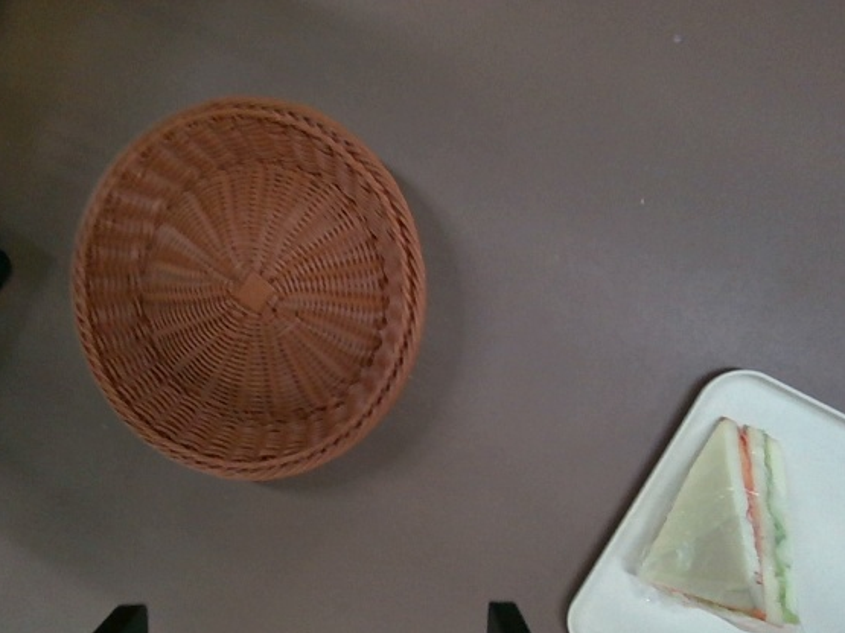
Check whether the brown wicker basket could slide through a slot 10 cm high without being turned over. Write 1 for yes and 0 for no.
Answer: 1
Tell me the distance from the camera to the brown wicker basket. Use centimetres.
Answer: 48.9 cm.
